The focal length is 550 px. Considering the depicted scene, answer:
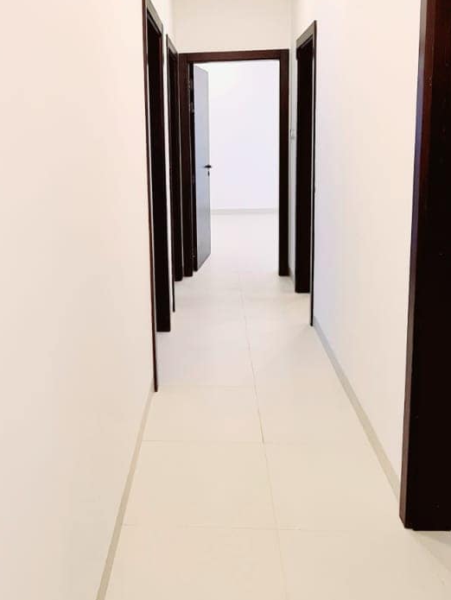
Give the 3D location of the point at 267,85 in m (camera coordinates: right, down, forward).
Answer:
(0.63, -3.44, 8.33)

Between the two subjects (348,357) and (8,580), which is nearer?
(8,580)

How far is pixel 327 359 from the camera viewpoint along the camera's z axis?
3511mm

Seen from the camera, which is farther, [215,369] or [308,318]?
[308,318]

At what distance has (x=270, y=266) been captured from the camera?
226 inches

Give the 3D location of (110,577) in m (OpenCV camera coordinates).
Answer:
(-0.38, 0.85, 1.87)

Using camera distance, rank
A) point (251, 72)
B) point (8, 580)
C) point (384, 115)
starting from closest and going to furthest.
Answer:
1. point (8, 580)
2. point (384, 115)
3. point (251, 72)

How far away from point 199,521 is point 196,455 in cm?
40

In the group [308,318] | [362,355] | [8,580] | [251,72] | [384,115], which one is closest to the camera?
[8,580]

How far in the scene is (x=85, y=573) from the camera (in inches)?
61.9

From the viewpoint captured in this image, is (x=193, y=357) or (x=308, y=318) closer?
(x=193, y=357)

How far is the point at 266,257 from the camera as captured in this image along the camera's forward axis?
6119 mm

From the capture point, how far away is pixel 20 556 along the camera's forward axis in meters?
1.08

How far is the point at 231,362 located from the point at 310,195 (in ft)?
5.04

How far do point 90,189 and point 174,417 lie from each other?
5.08 feet

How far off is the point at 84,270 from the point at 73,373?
0.28 meters

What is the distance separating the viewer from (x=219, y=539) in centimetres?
207

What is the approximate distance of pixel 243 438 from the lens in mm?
2674

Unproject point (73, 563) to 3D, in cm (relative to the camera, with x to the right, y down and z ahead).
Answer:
(-38, 62, 144)

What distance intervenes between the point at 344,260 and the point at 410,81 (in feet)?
4.17

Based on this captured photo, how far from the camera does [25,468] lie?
1.09 meters

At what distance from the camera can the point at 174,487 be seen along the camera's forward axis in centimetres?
232

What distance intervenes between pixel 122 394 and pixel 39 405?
0.95 m
